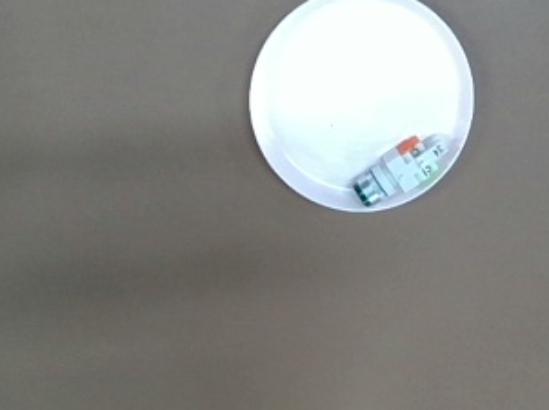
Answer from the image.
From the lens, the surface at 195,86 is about 600 millimetres away.
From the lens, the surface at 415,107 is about 585 millimetres away.
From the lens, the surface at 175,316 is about 652 millimetres away.
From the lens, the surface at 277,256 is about 631 millimetres away.
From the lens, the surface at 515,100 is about 582 millimetres away.
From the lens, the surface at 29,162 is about 627 millimetres away.
